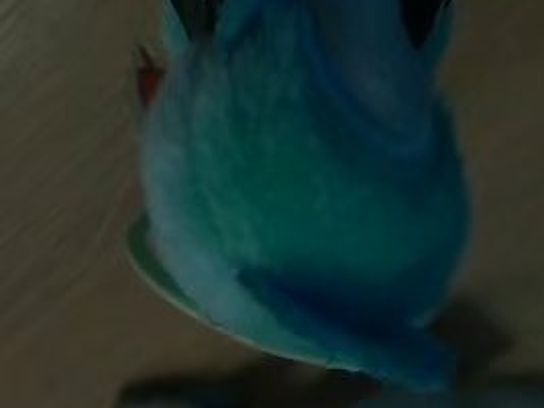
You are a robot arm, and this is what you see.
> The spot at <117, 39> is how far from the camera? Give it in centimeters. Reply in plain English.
22.5 centimeters or so.
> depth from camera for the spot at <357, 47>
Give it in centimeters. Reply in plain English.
It's roughly 7.0 centimeters from the lens.
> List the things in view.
Rounded blue-green object, small reddish thing, brownish surface, dark gripper tips
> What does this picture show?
A dim, blurry close-up of a rounded blue-green object on a brownish surface, with a small reddish thing near its left side.
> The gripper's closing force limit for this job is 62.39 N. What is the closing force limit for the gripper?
The closing force limit is 62.39 N.
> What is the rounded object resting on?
The rounded blue-green object is on a brownish surface.
